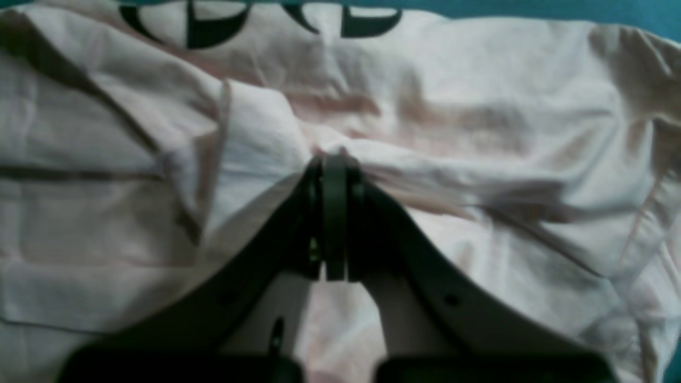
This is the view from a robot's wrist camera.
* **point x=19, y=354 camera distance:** 4.6 inches
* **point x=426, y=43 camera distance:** 5.5 inches
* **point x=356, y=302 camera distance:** 5.3 inches
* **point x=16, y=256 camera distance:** 4.6 inches
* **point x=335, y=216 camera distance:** 3.7 inches
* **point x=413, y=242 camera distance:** 2.9 inches
